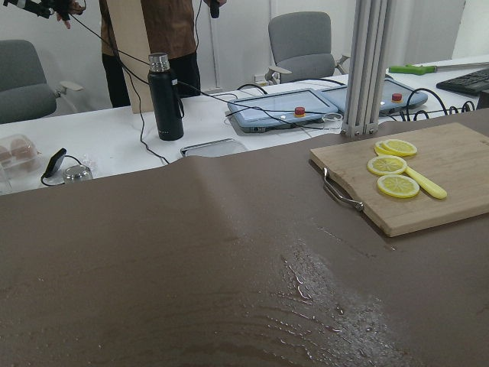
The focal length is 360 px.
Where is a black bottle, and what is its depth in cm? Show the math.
Position in the image: (162, 78)
Endpoints: (157, 52), (174, 139)
Span in pixels = √((174 - 157)² + (139 - 52)²) = 89 px
Actual span ≈ 23.0 cm
Depth = focal length · actual span / span in pixels = 360 · 23.0 / 89 = 93.0 cm
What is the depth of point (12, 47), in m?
1.88
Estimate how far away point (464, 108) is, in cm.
91.2
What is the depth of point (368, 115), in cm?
69.2
